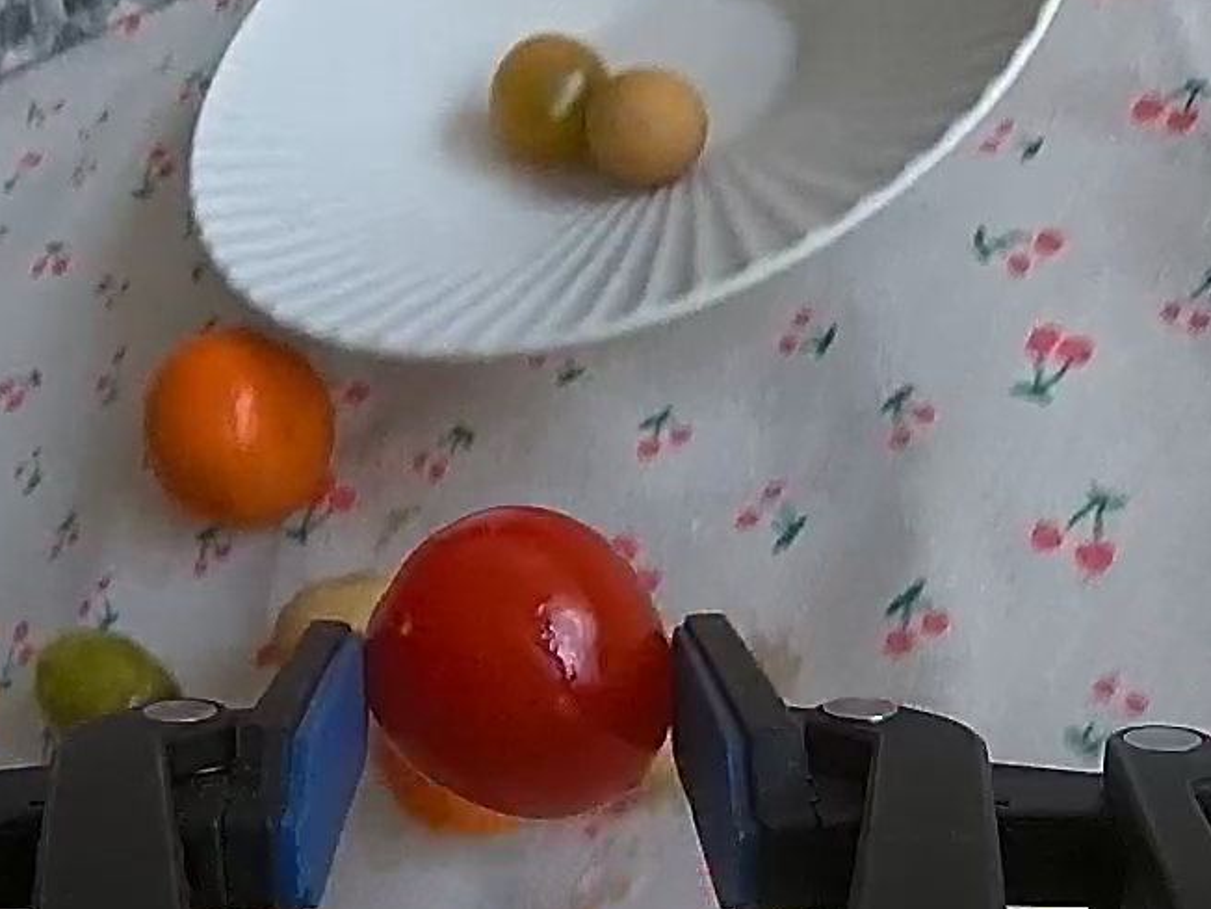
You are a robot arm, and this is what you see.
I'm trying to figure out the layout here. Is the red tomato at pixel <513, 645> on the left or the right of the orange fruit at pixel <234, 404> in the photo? right
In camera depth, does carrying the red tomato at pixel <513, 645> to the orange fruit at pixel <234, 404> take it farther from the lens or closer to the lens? farther
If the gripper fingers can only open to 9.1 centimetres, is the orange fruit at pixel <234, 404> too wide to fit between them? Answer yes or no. no
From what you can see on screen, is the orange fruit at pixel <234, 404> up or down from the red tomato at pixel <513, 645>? up
